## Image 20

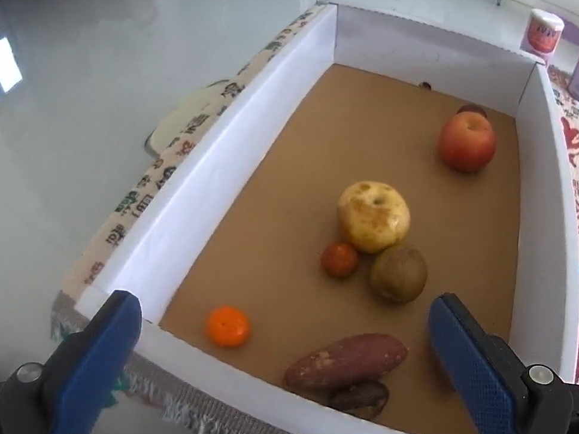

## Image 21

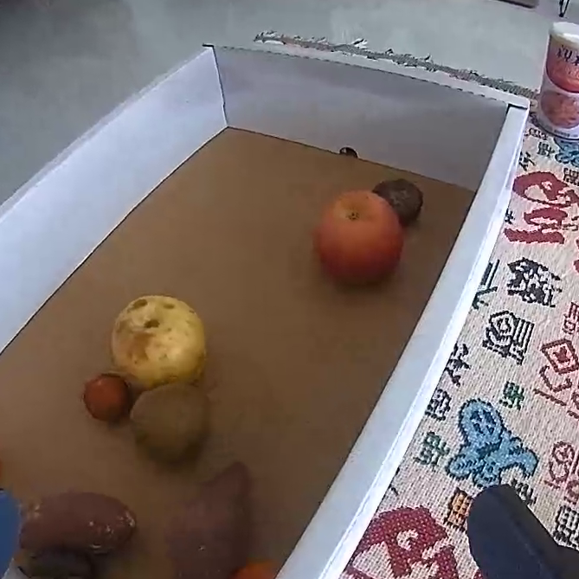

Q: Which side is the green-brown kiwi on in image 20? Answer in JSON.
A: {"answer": "right"}
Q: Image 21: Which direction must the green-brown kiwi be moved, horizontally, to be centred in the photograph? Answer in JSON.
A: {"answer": "right"}
